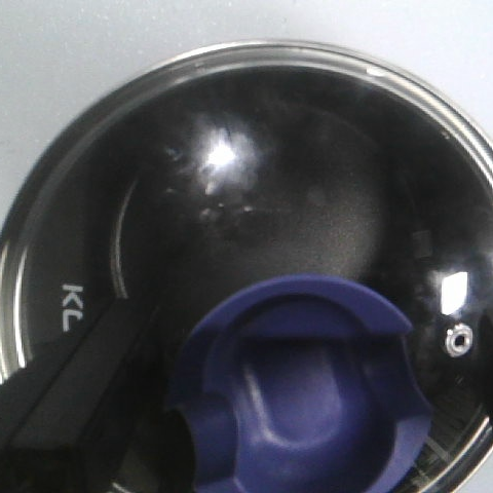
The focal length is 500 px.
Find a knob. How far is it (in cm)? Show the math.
Position in the image: (302, 395)
Endpoints: (171, 384), (416, 384)
Span in pixels = 416 - 171 = 245 px
True span: about 5.1 cm
Depth = focal length * true span / span in pixels = 500 * 5.1 / 245 = 10.4 cm
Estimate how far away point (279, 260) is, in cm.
21.7
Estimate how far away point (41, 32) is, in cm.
20.5
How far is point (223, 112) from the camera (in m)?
0.181
